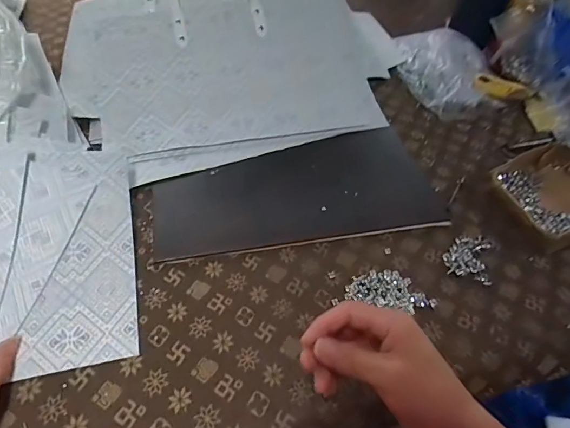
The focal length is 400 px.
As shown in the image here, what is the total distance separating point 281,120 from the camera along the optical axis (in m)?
0.64

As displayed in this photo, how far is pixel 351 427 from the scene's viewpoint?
1.288ft

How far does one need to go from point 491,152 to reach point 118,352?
62.0 centimetres

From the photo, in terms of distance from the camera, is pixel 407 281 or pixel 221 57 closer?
pixel 407 281

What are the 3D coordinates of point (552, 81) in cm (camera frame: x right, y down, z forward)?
(48.7, -24.0, 71.9)

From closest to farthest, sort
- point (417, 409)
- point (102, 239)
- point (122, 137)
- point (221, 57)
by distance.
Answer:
point (417, 409) < point (102, 239) < point (122, 137) < point (221, 57)

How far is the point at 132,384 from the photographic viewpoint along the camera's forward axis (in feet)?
1.28

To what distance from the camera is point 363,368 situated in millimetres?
305

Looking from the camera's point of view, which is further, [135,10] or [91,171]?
[135,10]

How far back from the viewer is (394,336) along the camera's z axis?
315 mm

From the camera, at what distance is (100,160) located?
1.693ft

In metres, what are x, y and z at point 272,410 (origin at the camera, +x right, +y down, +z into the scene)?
(-0.012, 0.192, 0.387)

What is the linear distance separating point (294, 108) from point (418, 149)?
21.4cm

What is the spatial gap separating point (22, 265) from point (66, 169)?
0.415ft

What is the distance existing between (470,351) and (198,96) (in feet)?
1.70

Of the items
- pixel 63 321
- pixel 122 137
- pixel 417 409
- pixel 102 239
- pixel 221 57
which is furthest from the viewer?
pixel 221 57

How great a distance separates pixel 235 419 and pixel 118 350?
0.14m

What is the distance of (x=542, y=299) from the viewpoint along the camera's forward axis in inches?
19.03

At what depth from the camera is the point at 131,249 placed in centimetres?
47.6

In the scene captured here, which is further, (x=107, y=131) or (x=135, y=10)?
(x=135, y=10)

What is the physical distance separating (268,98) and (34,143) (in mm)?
340

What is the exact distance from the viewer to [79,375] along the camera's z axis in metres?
0.39

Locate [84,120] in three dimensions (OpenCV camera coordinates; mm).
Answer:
(-308, -143, 606)
